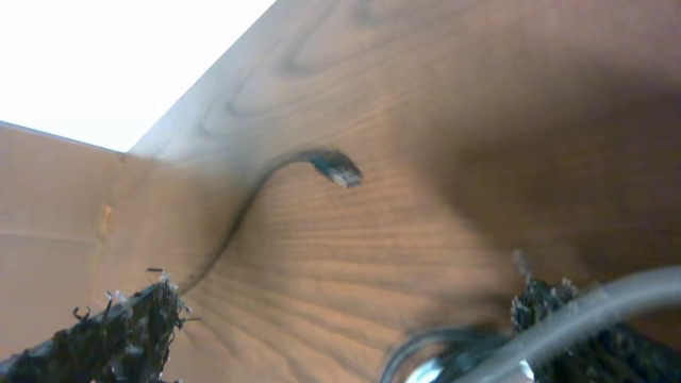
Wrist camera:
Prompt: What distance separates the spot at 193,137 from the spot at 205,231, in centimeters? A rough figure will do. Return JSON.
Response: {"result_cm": 16}

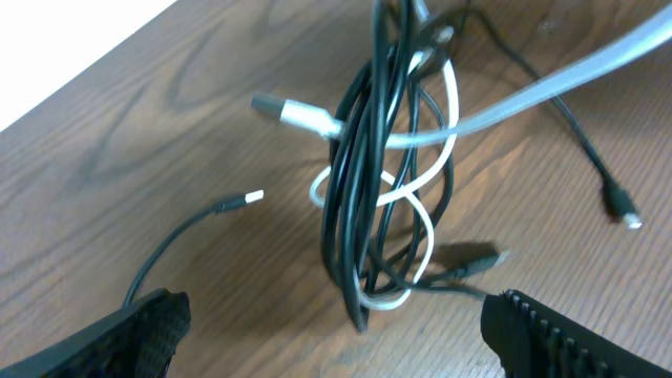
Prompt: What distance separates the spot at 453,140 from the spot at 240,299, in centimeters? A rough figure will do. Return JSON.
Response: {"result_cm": 19}

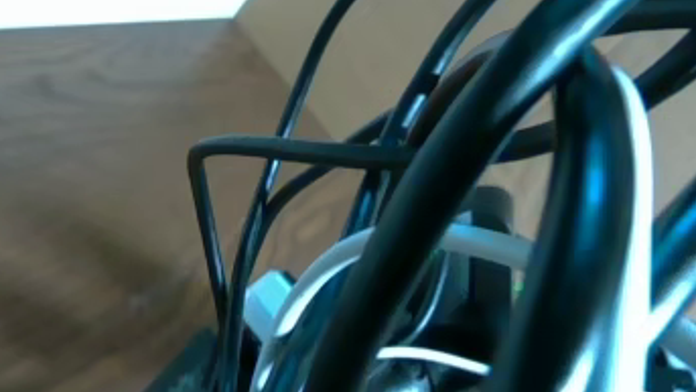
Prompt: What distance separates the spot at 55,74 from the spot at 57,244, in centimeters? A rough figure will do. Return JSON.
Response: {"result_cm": 22}

